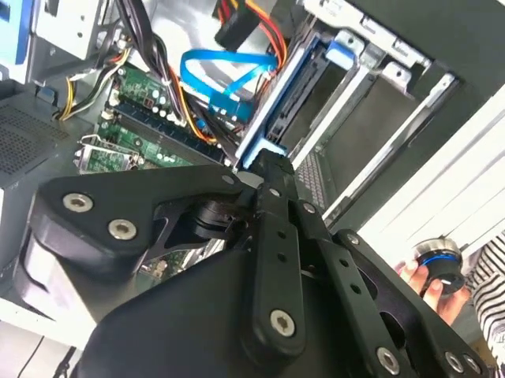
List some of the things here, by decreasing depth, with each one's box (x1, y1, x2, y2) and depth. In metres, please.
- green circuit board: [84, 121, 191, 173], 0.386 m
- green circuit board: [118, 66, 172, 114], 0.346 m

